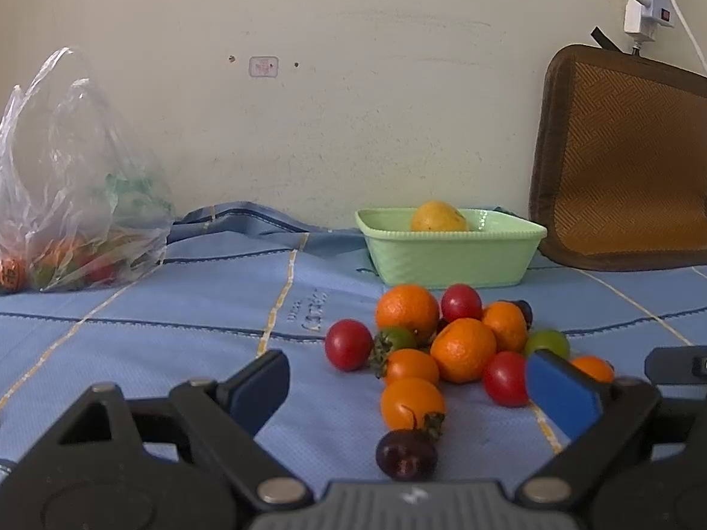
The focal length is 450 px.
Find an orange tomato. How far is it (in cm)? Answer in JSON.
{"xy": [412, 402], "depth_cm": 19.8}
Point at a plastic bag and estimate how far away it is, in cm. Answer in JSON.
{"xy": [60, 200], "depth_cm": 32.1}
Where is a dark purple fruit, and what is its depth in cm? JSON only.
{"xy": [406, 453], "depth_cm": 17.1}
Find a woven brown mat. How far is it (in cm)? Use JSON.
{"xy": [632, 163], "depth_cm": 57.7}
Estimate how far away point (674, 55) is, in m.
0.56
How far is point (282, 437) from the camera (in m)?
0.20
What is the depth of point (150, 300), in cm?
32.5
